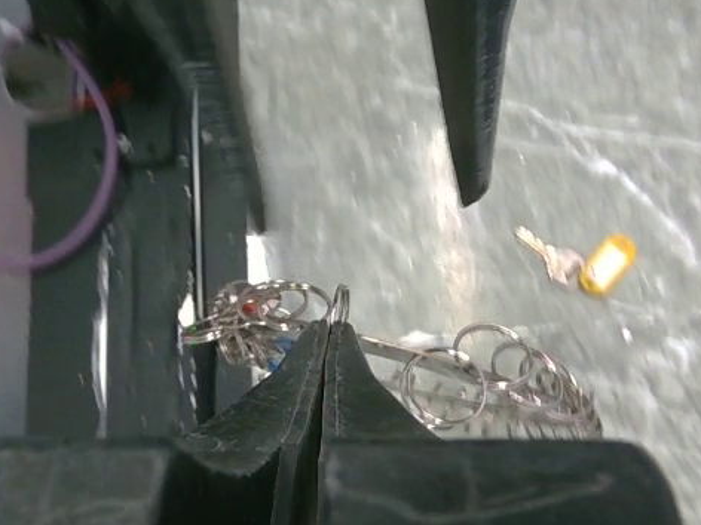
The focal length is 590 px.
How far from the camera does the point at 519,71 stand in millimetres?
442

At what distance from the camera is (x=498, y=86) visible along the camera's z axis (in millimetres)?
128

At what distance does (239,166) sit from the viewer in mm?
133

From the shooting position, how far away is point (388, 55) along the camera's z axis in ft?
1.481

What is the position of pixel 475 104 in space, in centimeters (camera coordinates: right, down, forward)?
(2.8, -3.5, 12.9)

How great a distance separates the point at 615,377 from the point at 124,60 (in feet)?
1.363

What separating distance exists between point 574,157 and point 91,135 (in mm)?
360

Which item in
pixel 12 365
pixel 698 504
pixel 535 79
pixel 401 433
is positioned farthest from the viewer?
pixel 535 79

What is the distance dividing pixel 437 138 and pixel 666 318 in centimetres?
20.1

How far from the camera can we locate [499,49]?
0.403 feet

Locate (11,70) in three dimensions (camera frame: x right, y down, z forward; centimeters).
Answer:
(-26.9, -15.2, 45.7)

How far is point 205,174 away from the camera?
1.432 ft

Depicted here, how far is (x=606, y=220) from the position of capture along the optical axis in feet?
1.348

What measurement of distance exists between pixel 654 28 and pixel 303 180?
29.4cm

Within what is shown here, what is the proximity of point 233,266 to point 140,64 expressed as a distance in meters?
0.173

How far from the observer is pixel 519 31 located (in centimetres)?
45.1

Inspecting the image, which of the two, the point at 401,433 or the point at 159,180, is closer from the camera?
the point at 401,433

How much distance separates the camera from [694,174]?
0.416 meters

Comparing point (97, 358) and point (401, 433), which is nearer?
point (401, 433)

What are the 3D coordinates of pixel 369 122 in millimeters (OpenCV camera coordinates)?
(14, -105, 439)

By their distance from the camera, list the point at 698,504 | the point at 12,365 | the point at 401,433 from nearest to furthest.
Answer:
the point at 401,433
the point at 698,504
the point at 12,365

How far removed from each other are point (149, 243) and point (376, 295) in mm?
169

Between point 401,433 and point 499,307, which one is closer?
point 401,433
